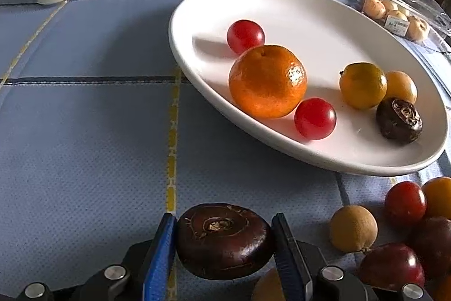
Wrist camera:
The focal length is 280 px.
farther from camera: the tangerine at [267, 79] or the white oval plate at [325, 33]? The white oval plate
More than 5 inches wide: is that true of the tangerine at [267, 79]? No
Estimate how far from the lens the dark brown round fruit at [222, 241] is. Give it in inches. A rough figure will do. 4 inches
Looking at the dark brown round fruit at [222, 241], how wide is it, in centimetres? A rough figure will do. 4 centimetres
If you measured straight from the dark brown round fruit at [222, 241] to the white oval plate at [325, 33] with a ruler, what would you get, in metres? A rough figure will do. 0.27 metres
